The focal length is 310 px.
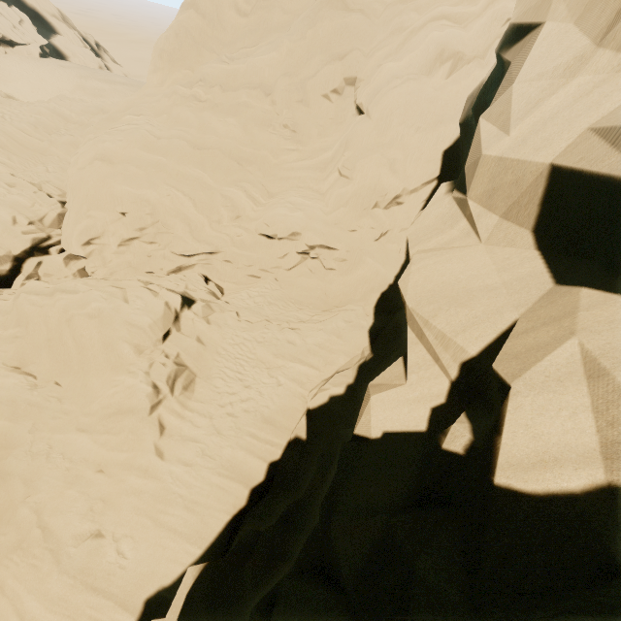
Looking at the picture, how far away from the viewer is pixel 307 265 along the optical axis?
55.6 ft

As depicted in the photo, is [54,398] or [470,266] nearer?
[470,266]

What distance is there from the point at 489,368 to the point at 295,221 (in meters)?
13.4

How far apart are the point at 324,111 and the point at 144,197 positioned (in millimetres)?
10507

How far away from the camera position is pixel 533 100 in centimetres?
392

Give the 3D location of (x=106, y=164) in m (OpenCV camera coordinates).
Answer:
(-10.59, -7.57, 16.09)

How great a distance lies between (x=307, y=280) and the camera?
55.0 feet

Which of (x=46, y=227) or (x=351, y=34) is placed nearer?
(x=351, y=34)

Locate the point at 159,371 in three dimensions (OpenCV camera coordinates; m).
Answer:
(-5.15, 2.07, 10.60)

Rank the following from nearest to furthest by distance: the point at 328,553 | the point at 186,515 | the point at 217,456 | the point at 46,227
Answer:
the point at 328,553
the point at 186,515
the point at 217,456
the point at 46,227

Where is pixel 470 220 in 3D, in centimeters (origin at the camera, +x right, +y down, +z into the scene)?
(240, -135, 467)

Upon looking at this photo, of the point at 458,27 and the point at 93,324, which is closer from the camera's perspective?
the point at 93,324

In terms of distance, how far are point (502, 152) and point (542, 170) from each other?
2.28ft

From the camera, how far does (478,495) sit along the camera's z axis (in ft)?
6.85

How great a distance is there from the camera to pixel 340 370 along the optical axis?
43.0ft

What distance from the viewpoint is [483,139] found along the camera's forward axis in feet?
14.7

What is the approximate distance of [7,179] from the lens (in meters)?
18.4

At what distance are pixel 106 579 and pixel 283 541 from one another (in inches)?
260

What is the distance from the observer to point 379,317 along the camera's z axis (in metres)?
14.9

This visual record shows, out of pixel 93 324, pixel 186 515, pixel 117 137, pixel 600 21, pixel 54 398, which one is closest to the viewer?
pixel 600 21

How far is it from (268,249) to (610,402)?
15831 millimetres

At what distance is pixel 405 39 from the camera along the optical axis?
552 inches

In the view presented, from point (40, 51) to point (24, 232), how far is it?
70.9 m
